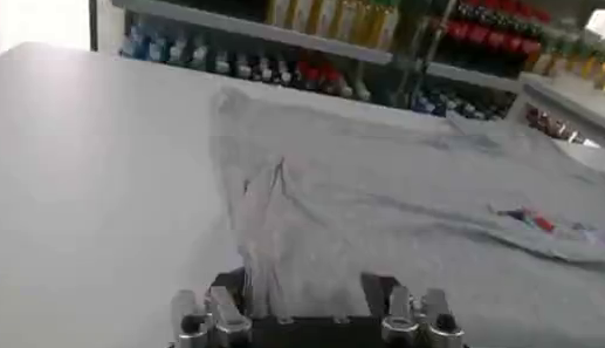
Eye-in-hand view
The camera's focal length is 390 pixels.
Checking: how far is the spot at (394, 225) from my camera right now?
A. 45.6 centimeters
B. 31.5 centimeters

B

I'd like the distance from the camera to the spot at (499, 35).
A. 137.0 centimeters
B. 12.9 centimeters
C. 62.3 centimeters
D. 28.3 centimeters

A

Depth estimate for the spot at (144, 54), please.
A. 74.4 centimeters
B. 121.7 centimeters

B

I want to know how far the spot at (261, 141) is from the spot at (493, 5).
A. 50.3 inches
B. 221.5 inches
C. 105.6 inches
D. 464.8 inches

A

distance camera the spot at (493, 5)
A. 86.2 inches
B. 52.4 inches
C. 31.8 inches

B

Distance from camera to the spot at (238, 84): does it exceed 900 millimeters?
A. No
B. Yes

A

